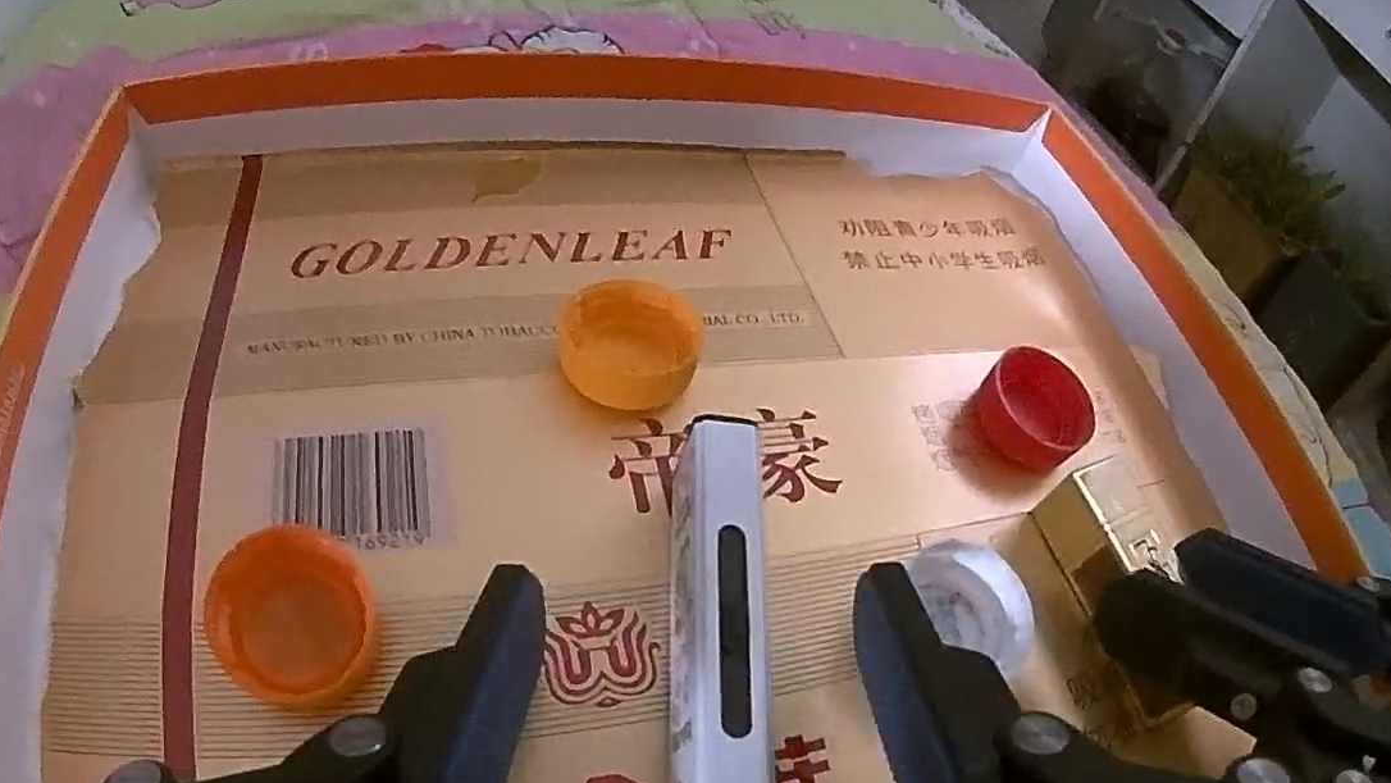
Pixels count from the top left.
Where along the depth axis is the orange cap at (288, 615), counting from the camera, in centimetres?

11.5cm.

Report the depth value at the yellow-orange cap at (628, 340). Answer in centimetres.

16.9cm.

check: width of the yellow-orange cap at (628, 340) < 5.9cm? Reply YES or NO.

YES.

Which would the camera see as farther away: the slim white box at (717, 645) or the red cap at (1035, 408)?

The red cap.

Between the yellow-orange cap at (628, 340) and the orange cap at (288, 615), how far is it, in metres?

0.090m.

